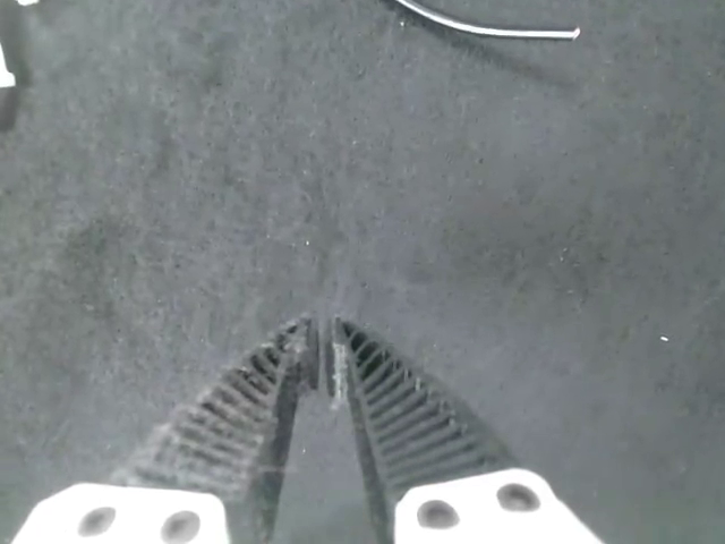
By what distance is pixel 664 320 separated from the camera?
0.647 ft

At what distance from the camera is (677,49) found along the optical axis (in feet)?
0.598

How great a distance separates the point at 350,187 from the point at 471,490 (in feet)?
0.414

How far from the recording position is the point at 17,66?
0.175 meters

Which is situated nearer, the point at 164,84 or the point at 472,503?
the point at 472,503

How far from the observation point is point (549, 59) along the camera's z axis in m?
0.181

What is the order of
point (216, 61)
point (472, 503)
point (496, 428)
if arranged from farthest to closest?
point (496, 428) → point (216, 61) → point (472, 503)

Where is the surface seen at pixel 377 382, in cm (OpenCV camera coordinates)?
(0.4, 2.4, 10.5)

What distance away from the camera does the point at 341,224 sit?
0.614 feet

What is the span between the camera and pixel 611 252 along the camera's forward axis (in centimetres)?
19.2

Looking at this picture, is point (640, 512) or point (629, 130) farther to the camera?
point (640, 512)

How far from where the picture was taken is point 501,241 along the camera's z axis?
0.190 metres

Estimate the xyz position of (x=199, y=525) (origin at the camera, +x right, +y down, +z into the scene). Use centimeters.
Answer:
(-2.2, 3.7, 7.3)

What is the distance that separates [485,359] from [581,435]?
1.98 inches

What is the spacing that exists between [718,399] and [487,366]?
94 mm

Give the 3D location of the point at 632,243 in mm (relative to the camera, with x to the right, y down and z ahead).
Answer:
(103, -8, 192)

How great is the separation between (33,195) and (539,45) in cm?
18.5

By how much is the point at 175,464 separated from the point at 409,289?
0.396 feet

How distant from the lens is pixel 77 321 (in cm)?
19.0

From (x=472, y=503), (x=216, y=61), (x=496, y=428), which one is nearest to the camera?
(x=472, y=503)

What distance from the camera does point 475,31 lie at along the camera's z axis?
17.9cm

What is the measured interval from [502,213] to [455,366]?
60 millimetres

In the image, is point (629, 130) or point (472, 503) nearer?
point (472, 503)
